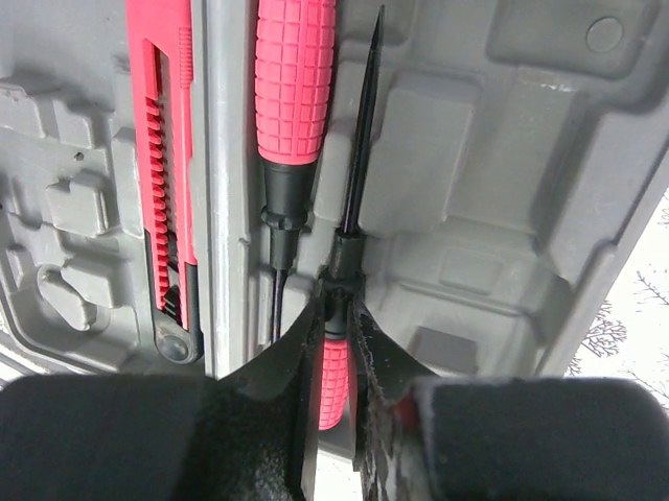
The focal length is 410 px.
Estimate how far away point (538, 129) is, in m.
0.115
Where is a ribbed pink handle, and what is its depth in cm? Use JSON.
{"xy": [296, 28], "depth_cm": 10.9}
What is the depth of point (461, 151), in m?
0.120
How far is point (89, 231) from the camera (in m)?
0.179
